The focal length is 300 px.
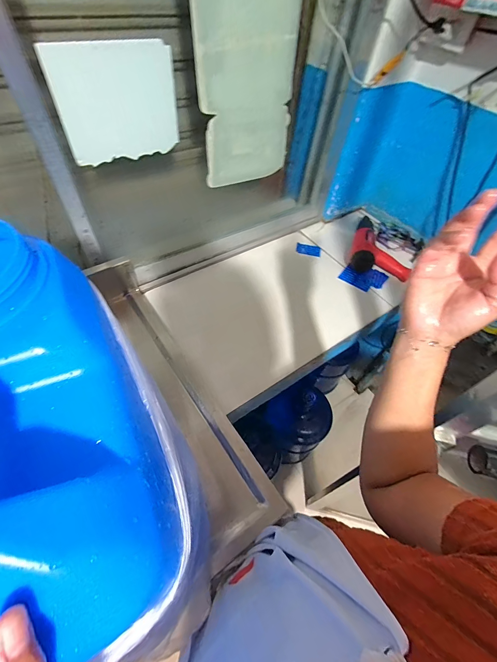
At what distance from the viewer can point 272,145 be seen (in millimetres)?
750

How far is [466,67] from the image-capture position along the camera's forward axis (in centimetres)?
74.1

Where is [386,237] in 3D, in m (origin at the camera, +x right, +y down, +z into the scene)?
(0.474, -0.321, 1.016)

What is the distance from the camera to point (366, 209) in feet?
3.619

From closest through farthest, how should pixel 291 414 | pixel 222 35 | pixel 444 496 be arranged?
pixel 444 496 < pixel 222 35 < pixel 291 414

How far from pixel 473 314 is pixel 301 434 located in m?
0.916

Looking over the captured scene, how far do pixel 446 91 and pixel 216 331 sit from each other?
2.932ft

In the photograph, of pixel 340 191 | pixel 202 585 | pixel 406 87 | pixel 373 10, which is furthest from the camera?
pixel 340 191

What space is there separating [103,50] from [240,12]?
0.831 ft

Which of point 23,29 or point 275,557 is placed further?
point 23,29

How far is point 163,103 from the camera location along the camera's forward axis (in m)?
0.549

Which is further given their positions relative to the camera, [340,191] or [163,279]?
[340,191]

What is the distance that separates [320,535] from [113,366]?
269mm

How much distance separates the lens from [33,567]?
0.437ft

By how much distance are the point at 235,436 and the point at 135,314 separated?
1.247 ft

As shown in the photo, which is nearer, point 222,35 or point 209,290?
point 222,35

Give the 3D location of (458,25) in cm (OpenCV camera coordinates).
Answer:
(49.0, -71.2, 68.9)

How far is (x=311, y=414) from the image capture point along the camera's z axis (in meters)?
1.073

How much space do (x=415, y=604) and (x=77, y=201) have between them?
721 mm

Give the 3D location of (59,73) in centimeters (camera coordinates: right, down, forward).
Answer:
(-28.8, -39.3, 45.2)

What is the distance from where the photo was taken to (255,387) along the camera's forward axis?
69.5 centimetres

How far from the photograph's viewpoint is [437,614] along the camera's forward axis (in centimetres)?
19.3

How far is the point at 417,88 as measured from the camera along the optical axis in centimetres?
79.3
